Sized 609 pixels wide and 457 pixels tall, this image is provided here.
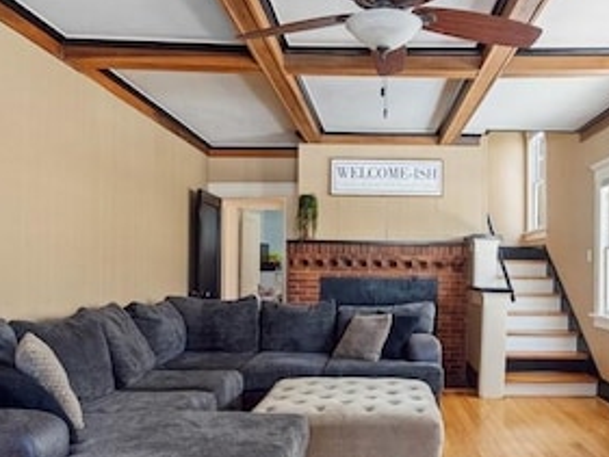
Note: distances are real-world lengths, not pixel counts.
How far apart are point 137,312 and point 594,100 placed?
405 centimetres

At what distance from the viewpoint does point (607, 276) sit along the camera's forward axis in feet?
17.3

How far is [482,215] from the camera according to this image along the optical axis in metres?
6.31

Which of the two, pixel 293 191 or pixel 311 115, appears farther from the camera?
pixel 293 191

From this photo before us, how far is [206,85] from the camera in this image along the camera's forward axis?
5.15 m

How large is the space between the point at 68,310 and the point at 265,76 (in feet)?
7.07

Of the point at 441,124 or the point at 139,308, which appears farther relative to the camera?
the point at 441,124

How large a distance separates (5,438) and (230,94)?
3721mm

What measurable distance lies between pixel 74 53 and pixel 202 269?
10.3 ft

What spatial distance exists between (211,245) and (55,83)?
10.6 ft

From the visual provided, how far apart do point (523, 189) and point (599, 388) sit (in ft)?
12.8

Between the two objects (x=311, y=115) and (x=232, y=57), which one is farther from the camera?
(x=311, y=115)

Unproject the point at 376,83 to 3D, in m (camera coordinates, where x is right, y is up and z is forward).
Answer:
(0.58, 1.11, 4.81)

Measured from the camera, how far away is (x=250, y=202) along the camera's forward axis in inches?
292

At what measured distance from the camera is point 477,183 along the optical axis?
6341 mm

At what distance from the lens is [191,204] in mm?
6868

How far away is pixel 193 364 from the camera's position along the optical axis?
4.39 m

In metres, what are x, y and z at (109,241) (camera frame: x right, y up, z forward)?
(-1.45, -0.13, 4.84)

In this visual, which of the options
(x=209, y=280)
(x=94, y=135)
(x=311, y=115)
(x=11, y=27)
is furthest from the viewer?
(x=209, y=280)

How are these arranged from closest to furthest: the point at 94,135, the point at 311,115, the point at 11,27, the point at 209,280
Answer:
the point at 11,27, the point at 94,135, the point at 311,115, the point at 209,280

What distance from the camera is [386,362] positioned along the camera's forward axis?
175 inches

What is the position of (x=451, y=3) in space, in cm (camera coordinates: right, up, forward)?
(82, 120, 334)

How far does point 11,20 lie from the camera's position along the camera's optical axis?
12.0 ft
